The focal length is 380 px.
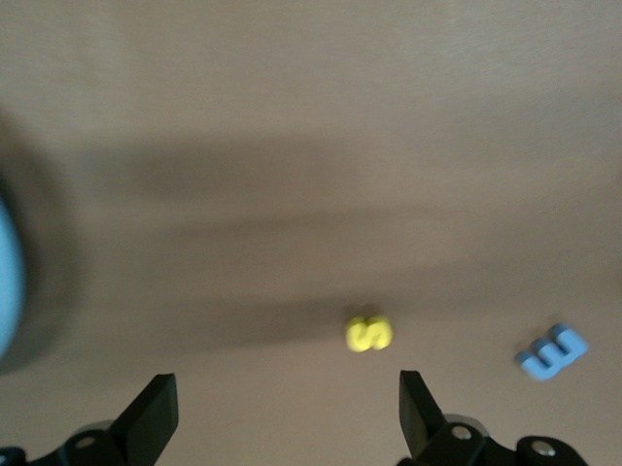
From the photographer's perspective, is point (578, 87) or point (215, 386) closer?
point (578, 87)

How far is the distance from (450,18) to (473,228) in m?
0.106

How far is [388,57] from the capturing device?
17.8 centimetres

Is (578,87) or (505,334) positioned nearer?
(578,87)

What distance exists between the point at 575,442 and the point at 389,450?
5.31 inches

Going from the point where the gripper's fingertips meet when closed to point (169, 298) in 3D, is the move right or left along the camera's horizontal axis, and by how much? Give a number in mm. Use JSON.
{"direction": "left", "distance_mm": 74}

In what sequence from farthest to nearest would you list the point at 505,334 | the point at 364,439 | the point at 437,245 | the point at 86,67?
1. the point at 364,439
2. the point at 505,334
3. the point at 437,245
4. the point at 86,67

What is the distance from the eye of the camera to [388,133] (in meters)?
0.190

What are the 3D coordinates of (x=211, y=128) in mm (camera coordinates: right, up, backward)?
(-51, 54, -187)

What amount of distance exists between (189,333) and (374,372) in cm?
12.0

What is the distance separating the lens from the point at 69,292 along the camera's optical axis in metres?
0.216

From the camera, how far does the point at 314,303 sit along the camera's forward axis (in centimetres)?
22.4

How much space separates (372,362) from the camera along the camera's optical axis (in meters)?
0.240

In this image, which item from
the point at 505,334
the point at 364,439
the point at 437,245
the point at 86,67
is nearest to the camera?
the point at 86,67

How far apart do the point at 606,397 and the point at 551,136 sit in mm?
190

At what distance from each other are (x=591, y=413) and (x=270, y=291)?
0.786 feet

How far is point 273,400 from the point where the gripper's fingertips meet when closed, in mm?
98

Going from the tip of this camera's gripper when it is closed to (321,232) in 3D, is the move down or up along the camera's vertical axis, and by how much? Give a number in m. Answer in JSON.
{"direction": "up", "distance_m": 0.065}

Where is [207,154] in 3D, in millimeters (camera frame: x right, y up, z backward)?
(-54, 42, -191)

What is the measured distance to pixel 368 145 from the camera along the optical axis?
0.192 metres

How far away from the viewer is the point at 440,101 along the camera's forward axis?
0.609ft

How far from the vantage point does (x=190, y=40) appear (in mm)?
173

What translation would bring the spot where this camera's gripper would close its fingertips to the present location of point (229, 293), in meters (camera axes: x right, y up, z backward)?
(-0.039, 0.029, -0.056)

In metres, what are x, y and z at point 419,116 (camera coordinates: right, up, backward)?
(0.053, 0.061, -0.188)

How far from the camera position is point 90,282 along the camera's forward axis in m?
0.214

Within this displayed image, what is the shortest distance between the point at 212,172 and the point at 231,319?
89mm

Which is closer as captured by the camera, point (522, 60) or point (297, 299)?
point (522, 60)
